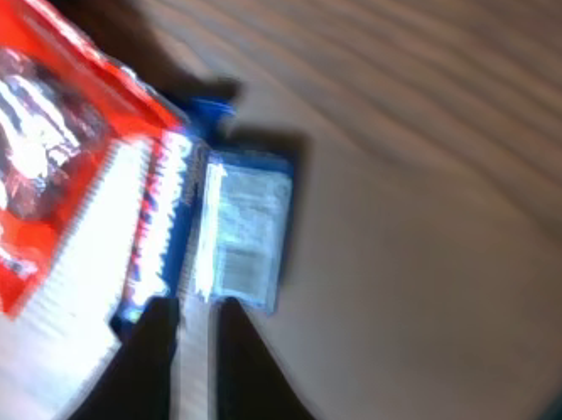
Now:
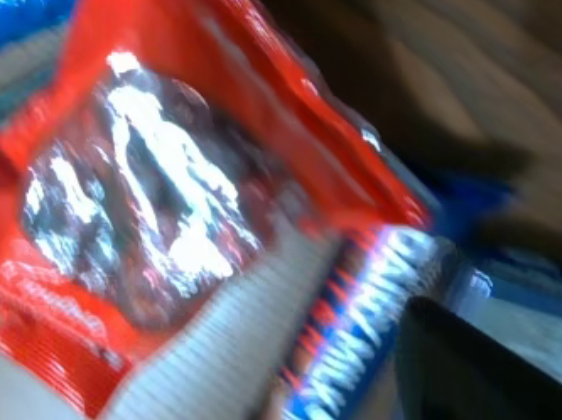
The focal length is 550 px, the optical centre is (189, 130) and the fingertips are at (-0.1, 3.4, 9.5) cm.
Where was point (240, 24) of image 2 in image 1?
[47, 20]
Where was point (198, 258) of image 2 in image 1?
[48, 164]
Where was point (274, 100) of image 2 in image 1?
[70, 58]
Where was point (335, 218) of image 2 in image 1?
[119, 125]
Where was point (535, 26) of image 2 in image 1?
[224, 8]
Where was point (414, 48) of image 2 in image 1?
[166, 29]
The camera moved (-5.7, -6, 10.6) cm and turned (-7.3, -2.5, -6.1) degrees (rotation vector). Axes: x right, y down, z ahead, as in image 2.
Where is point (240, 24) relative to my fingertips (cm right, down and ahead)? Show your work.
In image 1: (47, 20)
Lens distortion: small
Without the rotation = (47, 20) rotated by (7.3, 2.5, 6.1) degrees = (84, -67)
Parallax in x = 84 - 240 = -156 px
Pixels from centre = 84 - 189 = -105 px
Depth = (focal length × move right - pixels from centre × move ahead) / parallax = (550 × (-5.7) - (-105) × 10.6) / (-156) = (-3135 - (-1113)) / (-156) = -2022 / (-156) = 13.0 cm
Right of the camera = (x - centre x) × depth / focal length = (240 - 189) × 13.0 / 550 = 1.2 cm
Down from the camera = (y - centre y) × depth / focal length = (24 - 130) × 13.0 / 550 = -2.5 cm
From the fingertips = (right, down, depth) - fingertips = (1.2, -2.5, 13.0) - (-0.1, 3.4, 9.5) = (1.3, -5.9, 3.5) cm
Between the fingers? no
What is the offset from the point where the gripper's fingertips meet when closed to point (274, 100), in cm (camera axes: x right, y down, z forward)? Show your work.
In image 1: (70, 58)
Lens distortion: small
Without the rotation = (70, 58) rotated by (7.3, 2.5, 6.1) degrees = (104, -25)
Parallax in x = 104 - 274 = -170 px
Pixels from centre = 104 - 189 = -85 px
Depth = (focal length × move right - pixels from centre × move ahead) / parallax = (550 × (-5.7) - (-85) × 10.6) / (-170) = (-3135 - (-901)) / (-170) = -2234 / (-170) = 13.1 cm
Right of the camera = (x - centre x) × depth / focal length = (274 - 189) × 13.1 / 550 = 2.0 cm
Down from the camera = (y - centre y) × depth / focal length = (100 - 130) × 13.1 / 550 = -0.7 cm
From the fingertips = (right, down, depth) - fingertips = (2.0, -0.7, 13.1) - (-0.1, 3.4, 9.5) = (2.1, -4.1, 3.6) cm
Between the fingers? no
